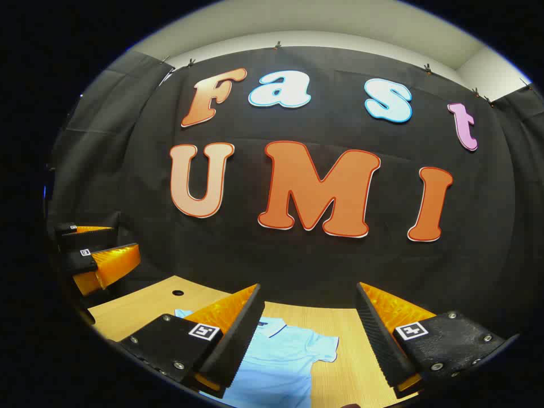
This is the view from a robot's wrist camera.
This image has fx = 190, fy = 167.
[request] Depth estimate for the spot at pixel (457, 195), please.
[reply] Roughly 40.7 cm
[request] Depth estimate for the spot at pixel (283, 130), please.
[reply] Roughly 55.2 cm
[request] Depth estimate for the spot at pixel (165, 177), please.
[reply] Roughly 65.7 cm
[request] Depth estimate for the spot at pixel (379, 212), please.
[reply] Roughly 49.8 cm
[request] Depth estimate for the spot at pixel (394, 302), please.
[reply] Roughly 8.3 cm
[request] Depth estimate for the spot at pixel (262, 169), please.
[reply] Roughly 57.4 cm
[request] How far away does the spot at pixel (408, 110) sit from the point where this was shot?
[reply] Roughly 44.0 cm
[request] Measure how far the spot at pixel (379, 212) and the spot at pixel (283, 130) are from each other.
[reply] Roughly 43.4 cm
